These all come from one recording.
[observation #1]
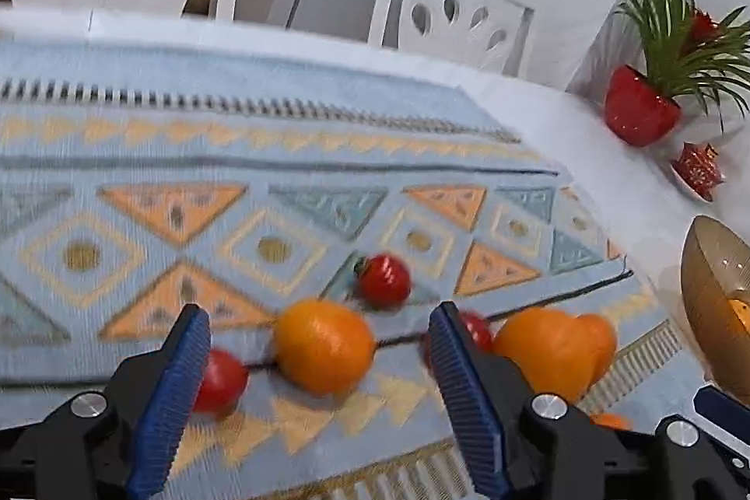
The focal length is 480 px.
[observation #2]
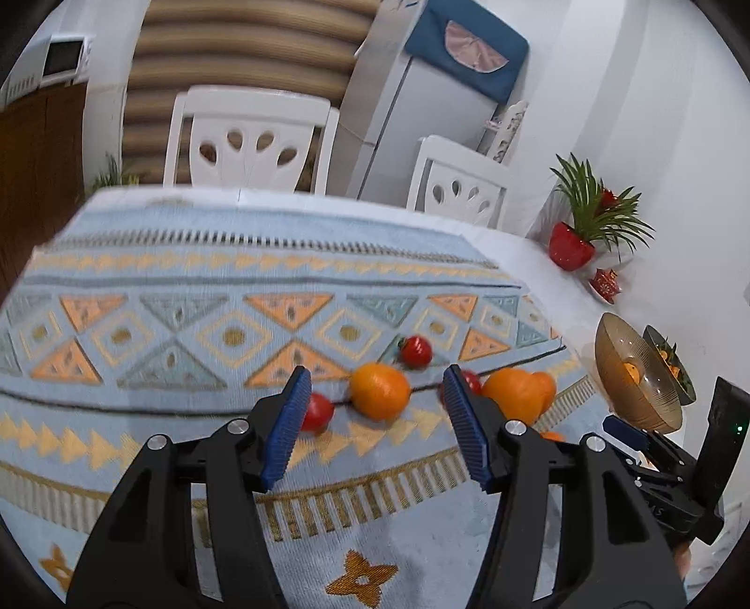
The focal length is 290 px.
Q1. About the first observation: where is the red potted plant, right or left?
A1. right

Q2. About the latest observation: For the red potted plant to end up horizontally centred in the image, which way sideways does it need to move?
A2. left

